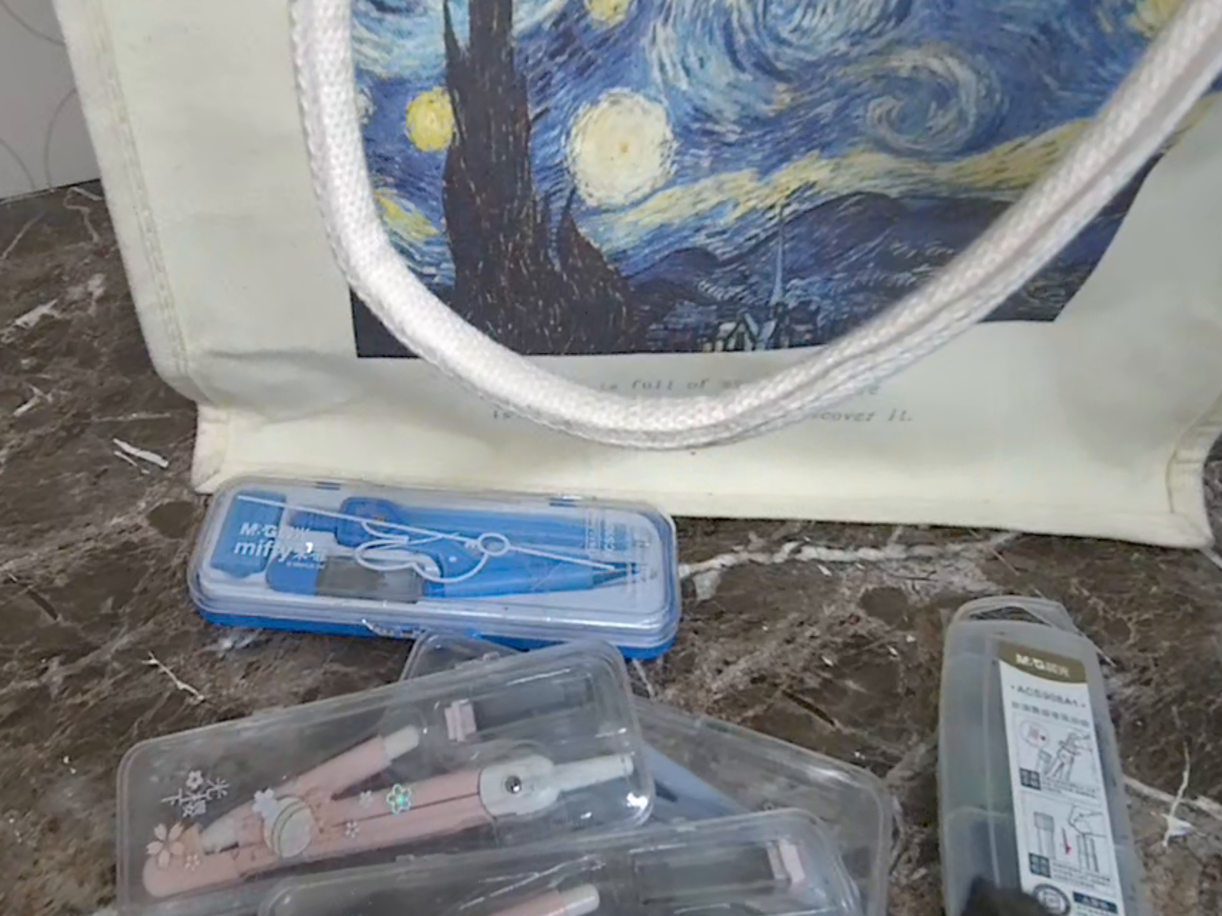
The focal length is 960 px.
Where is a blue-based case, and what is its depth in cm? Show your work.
Position in the image: (319, 558)
Edge pixels: (198, 545), (676, 583)
Size in the image = √((676 − 198)² + (583 − 545)²) = 480 px
Physical size ≈ 15.6 cm
Distance = focal length × physical size / size in the image = 960 × 15.6 / 480 = 31.2 cm
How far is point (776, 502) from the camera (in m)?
0.336
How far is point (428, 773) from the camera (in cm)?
24.8
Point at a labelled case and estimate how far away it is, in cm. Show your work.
Position in the image: (490, 753)
Edge pixels: (117, 846), (634, 726)
Size in the image = √((634 − 117)² + (846 − 726)²) = 531 px
Physical size ≈ 13.7 cm
Distance = focal length × physical size / size in the image = 960 × 13.7 / 531 = 24.8 cm
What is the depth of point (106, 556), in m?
0.332
